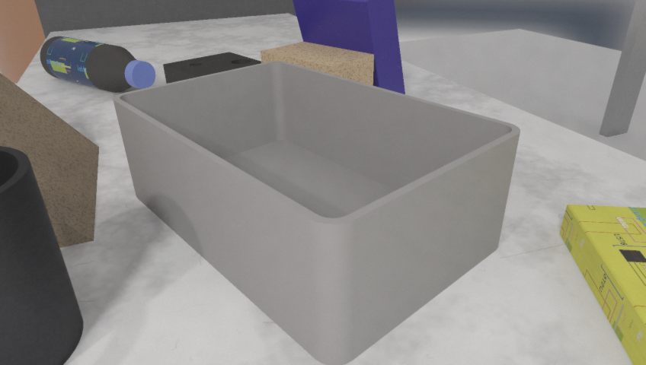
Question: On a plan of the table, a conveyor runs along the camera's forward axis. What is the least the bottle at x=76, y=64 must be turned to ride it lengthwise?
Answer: ~55°

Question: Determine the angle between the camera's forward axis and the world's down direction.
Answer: ~62°

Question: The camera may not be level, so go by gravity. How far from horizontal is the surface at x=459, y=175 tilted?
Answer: ~90°

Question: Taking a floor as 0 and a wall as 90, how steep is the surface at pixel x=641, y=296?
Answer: ~0°

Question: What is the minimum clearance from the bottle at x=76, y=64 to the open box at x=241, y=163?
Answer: ~8 inches

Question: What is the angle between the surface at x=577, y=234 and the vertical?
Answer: ~0°

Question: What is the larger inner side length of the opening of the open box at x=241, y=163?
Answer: ~8 inches

